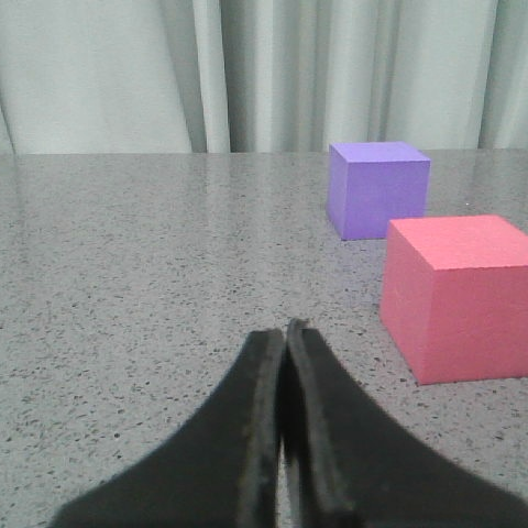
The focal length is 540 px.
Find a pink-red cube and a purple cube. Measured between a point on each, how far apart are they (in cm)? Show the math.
Pink-red cube: at (470, 297), depth: about 23.1 cm
Purple cube: at (376, 188), depth: about 38.5 cm
Difference in the image plane: about 6.2 cm
Depth difference = 38.5 - 23.1 = 15.4 cm
Distance = sqrt(difference in the image plane^2 + depth difference^2) = sqrt(6.2^2 + 15.4^2) = 16.6 cm
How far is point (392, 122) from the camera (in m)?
0.683
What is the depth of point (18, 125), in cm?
60.7
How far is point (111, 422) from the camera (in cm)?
22.1
